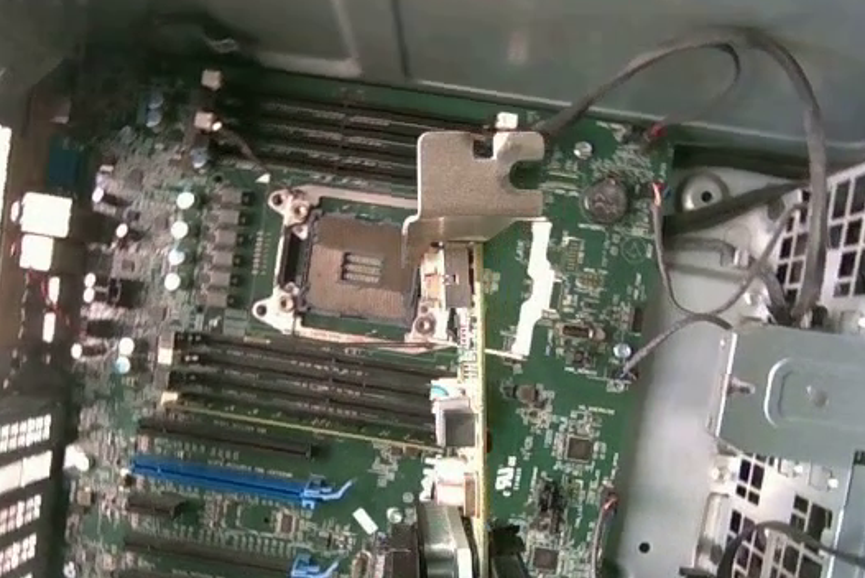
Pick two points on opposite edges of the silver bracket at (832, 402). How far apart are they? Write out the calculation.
Actual size ≈ 4.9 cm
Edges: (825, 462), (841, 335)
Size in pixels = √((841 − 825)² + (462 − 335)²) = 128 px
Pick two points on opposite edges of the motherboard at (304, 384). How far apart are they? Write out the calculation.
Actual size ≈ 28.8 cm
Edges: (72, 369), (633, 407)
Size in pixels = √((633 − 72)² + (407 − 369)²) = 562 px
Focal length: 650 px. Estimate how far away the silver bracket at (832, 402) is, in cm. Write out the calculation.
Depth = focal length × actual size ÷ size in pixels = 650 × 4.9 ÷ 128 = 24.9 cm
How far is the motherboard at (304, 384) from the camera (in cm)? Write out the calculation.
Depth = focal length × actual size ÷ size in pixels = 650 × 28.8 ÷ 562 = 33.3 cm
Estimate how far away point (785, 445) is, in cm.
24.4
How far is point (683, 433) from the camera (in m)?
0.338
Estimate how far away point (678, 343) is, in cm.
33.5
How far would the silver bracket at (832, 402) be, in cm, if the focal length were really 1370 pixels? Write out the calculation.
Depth = focal length × actual size ÷ size in pixels = 1370 × 4.9 ÷ 128 = 52.4 cm
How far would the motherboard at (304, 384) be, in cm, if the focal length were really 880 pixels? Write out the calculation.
Depth = focal length × actual size ÷ size in pixels = 880 × 28.8 ÷ 562 = 45.1 cm
